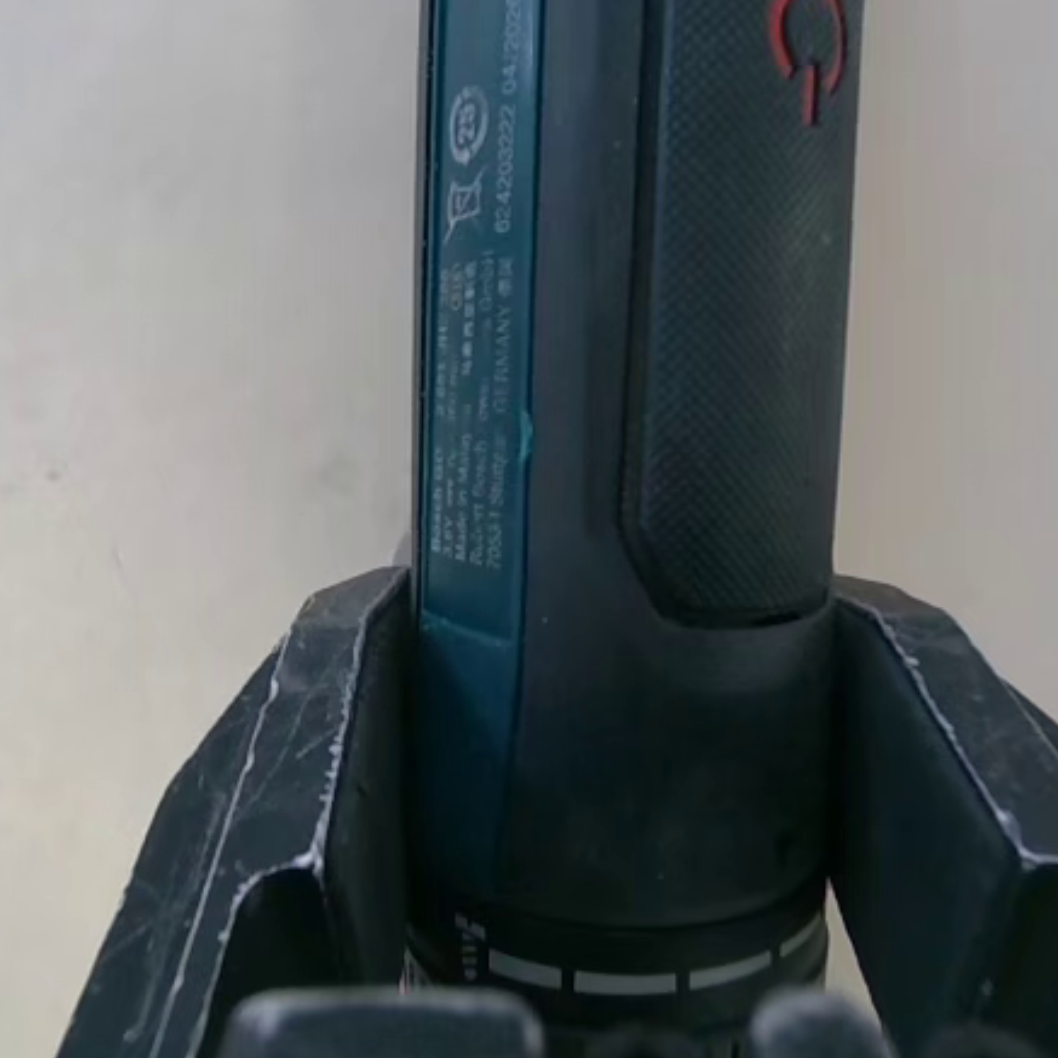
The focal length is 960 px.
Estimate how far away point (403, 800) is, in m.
0.08
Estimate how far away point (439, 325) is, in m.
0.08
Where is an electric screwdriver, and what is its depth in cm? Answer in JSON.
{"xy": [642, 73], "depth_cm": 6.7}
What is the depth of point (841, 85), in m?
0.07
